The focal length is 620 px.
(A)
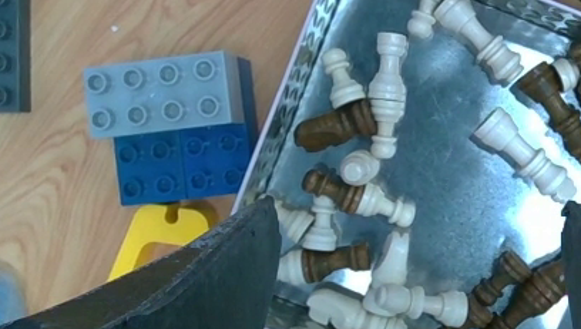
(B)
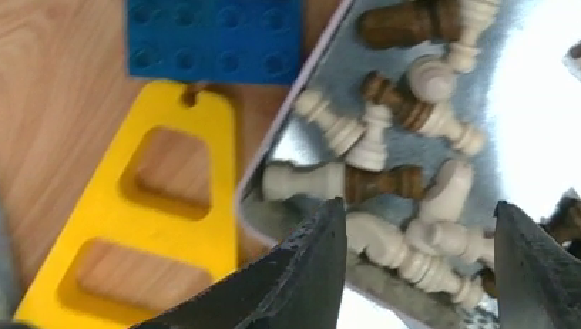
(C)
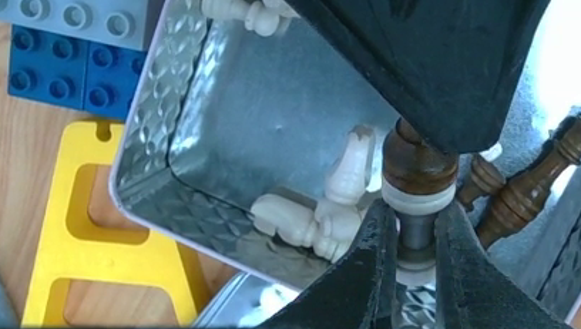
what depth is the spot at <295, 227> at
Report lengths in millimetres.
255
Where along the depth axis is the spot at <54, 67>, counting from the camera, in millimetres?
266
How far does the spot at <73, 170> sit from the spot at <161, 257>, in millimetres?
51
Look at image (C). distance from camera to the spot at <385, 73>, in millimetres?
95
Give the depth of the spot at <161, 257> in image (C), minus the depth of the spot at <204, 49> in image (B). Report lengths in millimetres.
43
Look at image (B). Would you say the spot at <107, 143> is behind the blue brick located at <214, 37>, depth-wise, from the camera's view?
Yes.
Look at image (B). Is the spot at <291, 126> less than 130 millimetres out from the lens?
No.
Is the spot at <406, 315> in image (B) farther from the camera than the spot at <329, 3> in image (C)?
Yes.
